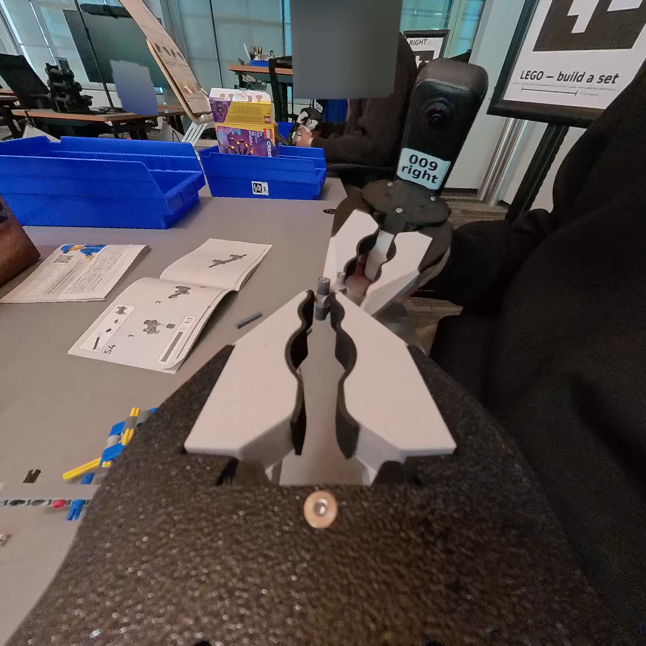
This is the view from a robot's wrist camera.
The z-distance from the camera to the spot at pixel (x=286, y=213) is 55.0 cm.
The direct distance between the spot at pixel (x=247, y=79) and the spot at pixel (x=323, y=237) works out to 283.6 cm.
In this image, the depth of the spot at pixel (x=309, y=496) is roughly 5.2 cm.
For the spot at pixel (x=501, y=126) versus the spot at pixel (x=247, y=79), closer to the camera is the spot at pixel (x=247, y=79).
